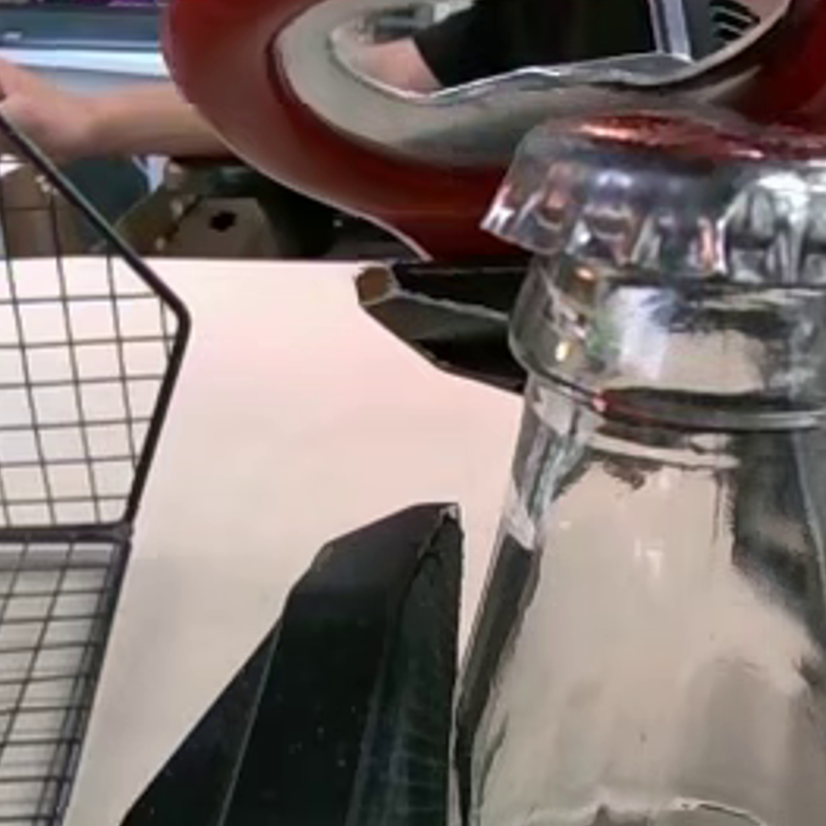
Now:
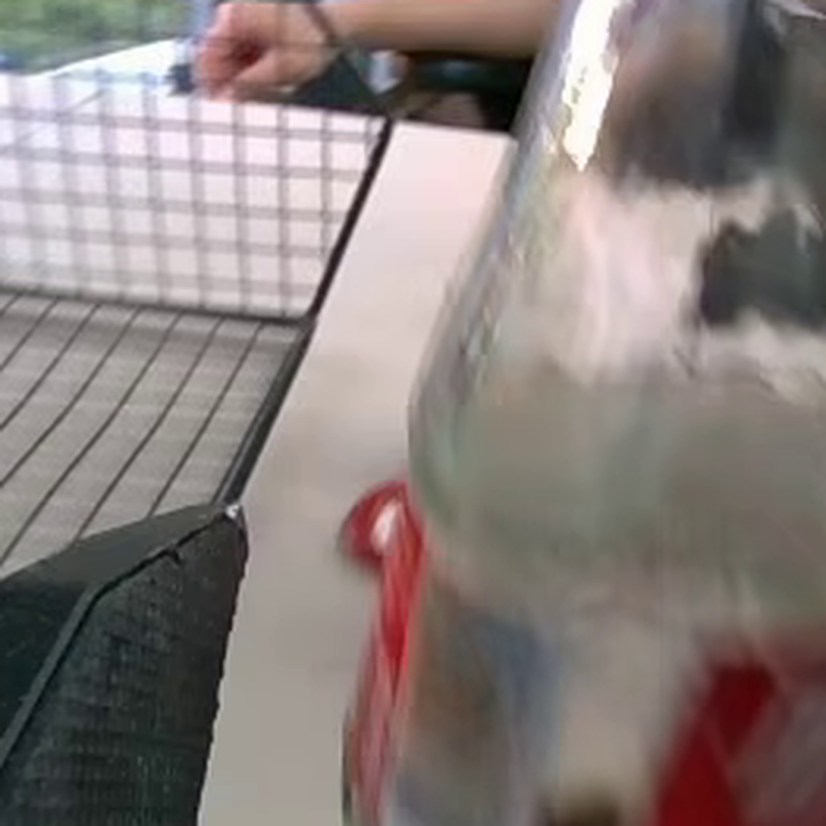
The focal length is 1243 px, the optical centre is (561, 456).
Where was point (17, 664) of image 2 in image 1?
on the gripper
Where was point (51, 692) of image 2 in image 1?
on the gripper
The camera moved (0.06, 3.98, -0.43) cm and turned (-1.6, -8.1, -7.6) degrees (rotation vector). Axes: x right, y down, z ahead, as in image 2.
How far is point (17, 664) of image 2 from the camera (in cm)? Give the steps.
Same point in image 1: it moves with the camera, so can't triangulate
Depth by eye: about 6.8 cm
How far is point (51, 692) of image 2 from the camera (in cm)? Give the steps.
Same point in image 1: it moves with the camera, so can't triangulate
Depth by eye: about 6.6 cm
